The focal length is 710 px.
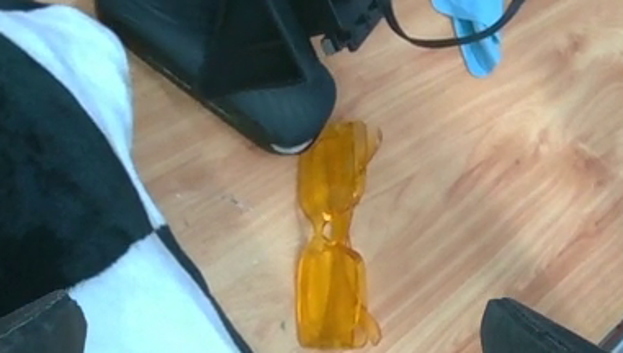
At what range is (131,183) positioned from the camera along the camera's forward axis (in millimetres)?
297

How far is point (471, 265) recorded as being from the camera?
508 mm

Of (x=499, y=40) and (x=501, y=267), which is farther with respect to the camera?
(x=499, y=40)

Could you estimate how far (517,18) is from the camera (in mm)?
588

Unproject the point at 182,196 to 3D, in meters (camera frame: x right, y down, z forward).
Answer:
(-0.079, 0.013, 0.425)

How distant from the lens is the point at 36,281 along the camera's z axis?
0.223 metres

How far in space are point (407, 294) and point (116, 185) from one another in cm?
25.9

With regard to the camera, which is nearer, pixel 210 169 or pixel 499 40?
pixel 210 169

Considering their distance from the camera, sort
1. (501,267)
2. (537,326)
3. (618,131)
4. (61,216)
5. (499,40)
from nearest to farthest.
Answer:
(537,326) < (61,216) < (501,267) < (499,40) < (618,131)

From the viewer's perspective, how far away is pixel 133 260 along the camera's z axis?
255mm

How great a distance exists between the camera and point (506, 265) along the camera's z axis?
0.522 m

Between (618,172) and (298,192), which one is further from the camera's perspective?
(618,172)

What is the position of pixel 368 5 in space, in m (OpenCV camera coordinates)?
(0.030, -0.089, 0.379)

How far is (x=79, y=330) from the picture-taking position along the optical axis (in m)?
0.144

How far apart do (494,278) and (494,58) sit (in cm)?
16.8

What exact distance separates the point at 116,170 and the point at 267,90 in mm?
158

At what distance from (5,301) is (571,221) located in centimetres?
45.9

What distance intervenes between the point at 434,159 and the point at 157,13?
223mm

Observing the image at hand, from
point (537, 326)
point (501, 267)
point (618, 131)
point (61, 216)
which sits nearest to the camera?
point (537, 326)

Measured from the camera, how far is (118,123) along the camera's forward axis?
331 millimetres

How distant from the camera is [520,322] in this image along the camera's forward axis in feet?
0.414

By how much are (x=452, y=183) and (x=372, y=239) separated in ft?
0.271

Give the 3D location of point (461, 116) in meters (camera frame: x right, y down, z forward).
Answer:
(0.112, -0.044, 0.537)
